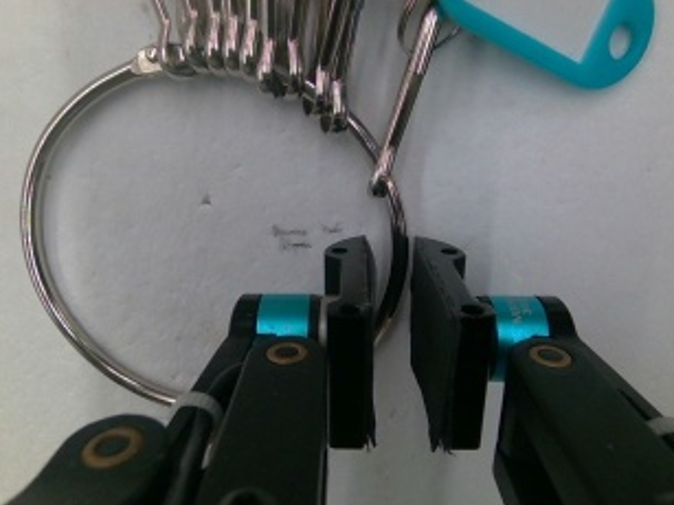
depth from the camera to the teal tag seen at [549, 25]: 92 millimetres
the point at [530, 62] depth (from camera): 95 millimetres
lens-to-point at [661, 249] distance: 101 millimetres
